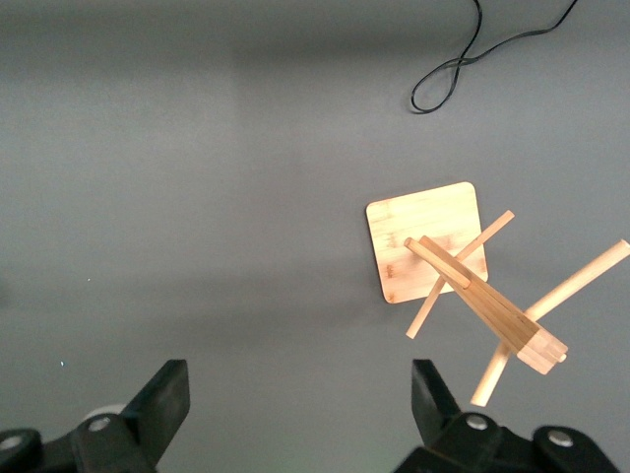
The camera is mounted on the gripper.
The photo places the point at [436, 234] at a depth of 56.1 cm.
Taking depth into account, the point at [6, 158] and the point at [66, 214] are 11.9 cm apart.
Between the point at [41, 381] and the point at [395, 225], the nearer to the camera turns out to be the point at [395, 225].
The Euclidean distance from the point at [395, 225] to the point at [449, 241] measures 8.4 cm.
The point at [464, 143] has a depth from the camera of 54.6 cm.
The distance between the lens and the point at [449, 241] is 56.3 cm.
